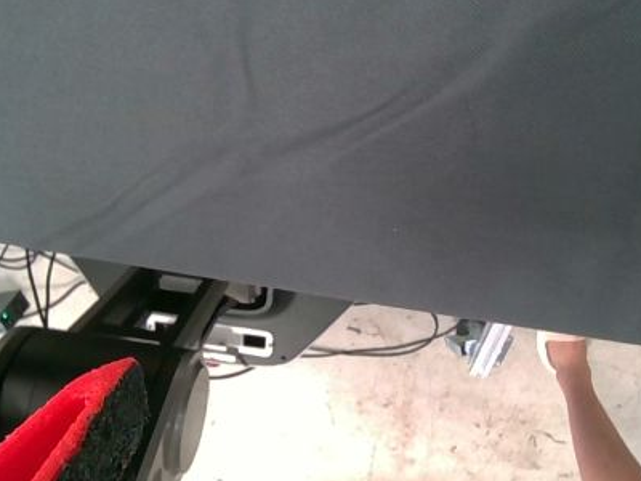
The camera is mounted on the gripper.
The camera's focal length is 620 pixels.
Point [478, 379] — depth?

62.2 in.

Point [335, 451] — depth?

71.2 in.

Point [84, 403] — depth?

3.3 in.

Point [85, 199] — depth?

9.8 in.

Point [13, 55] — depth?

8.6 in.

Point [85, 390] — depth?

3.4 in.

